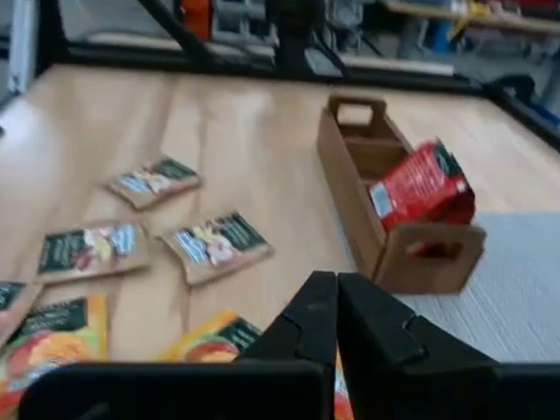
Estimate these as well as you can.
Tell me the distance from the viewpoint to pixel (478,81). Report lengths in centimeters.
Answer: 71.3 cm
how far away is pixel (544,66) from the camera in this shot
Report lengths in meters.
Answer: 3.180 m
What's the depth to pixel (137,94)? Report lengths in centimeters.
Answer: 55.2 cm
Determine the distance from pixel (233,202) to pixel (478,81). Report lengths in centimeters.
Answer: 58.0 cm
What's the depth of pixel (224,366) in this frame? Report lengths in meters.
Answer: 0.036 m
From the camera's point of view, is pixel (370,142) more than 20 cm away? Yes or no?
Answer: yes
